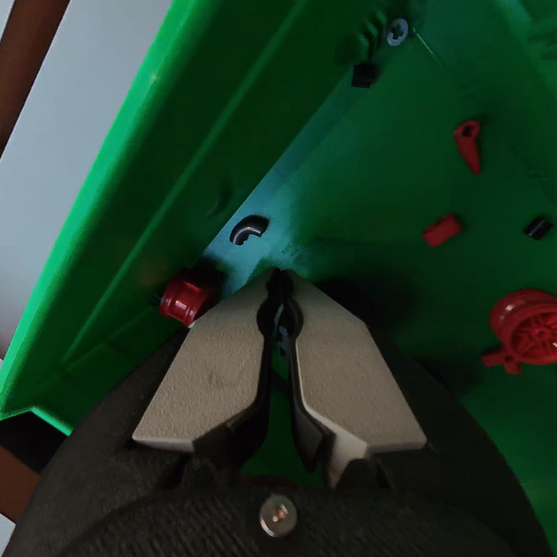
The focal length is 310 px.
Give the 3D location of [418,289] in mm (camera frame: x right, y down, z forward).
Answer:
(75, 7, 164)

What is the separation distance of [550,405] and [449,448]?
0.172 metres

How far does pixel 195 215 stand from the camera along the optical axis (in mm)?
122

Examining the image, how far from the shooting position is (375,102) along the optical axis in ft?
0.448

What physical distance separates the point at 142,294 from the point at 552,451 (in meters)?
0.261

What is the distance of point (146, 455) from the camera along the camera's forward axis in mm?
60

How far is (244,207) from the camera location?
0.167 meters

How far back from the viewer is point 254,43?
0.069 metres

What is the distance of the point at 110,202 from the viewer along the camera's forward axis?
2.92 inches

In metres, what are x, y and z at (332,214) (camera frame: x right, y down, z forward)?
(0.027, -0.031, 0.159)

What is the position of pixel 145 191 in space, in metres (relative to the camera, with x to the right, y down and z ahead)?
(-0.034, -0.022, 0.081)

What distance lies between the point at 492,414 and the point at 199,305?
0.190m

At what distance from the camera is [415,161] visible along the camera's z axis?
14.2 cm

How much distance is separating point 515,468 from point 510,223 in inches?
6.69

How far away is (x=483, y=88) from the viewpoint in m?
0.115

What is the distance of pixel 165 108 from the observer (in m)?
0.064

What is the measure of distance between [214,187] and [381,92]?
0.082 m

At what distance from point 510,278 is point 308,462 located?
13.8 cm
